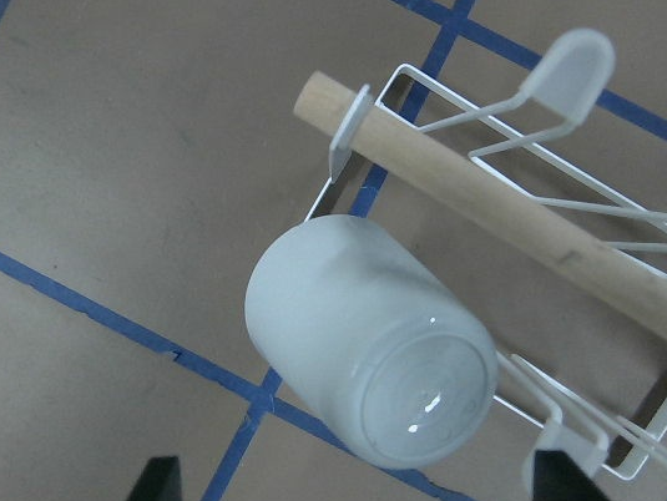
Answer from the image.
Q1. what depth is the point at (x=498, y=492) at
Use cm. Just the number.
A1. 33.7

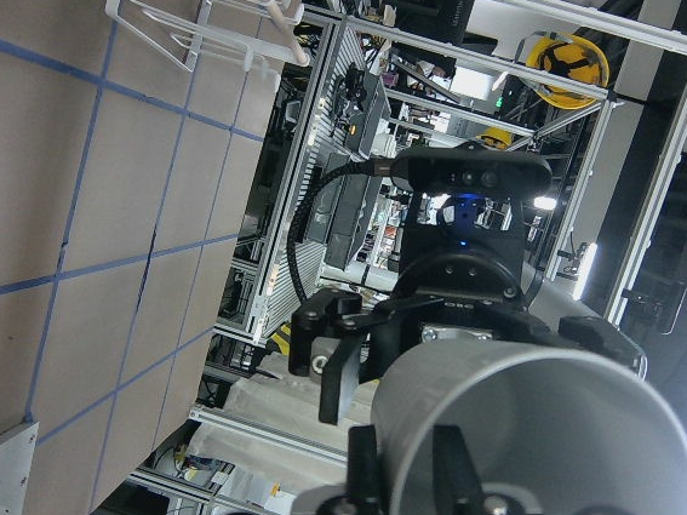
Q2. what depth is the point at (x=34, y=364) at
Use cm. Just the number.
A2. 70.3

